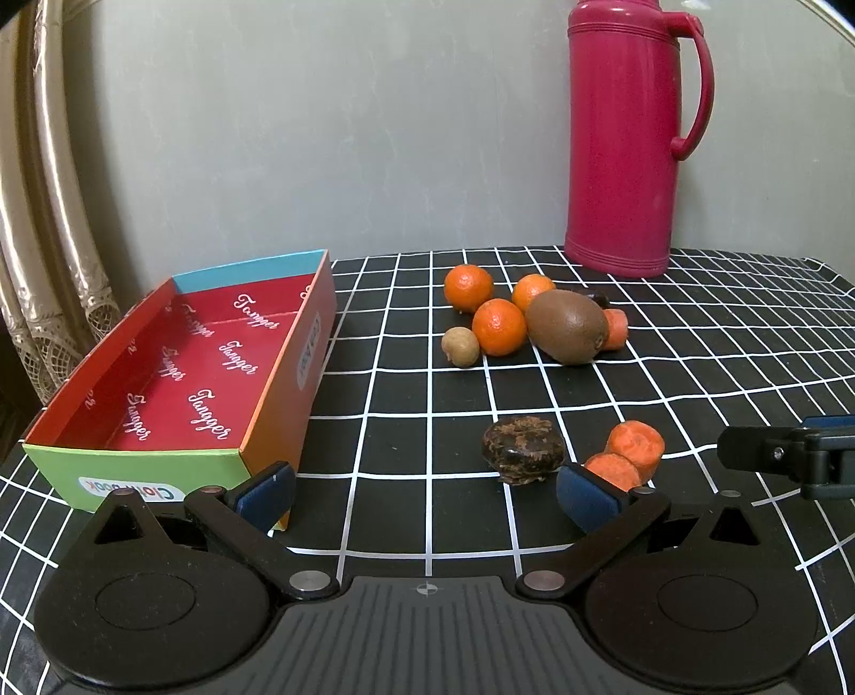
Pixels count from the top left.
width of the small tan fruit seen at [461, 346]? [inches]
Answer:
1.0 in
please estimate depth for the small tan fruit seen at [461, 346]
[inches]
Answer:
10.6 in
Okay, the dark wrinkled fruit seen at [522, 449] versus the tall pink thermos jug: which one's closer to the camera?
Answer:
the dark wrinkled fruit
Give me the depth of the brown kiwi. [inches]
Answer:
10.0 in
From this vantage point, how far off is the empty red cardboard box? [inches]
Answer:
11.7 in
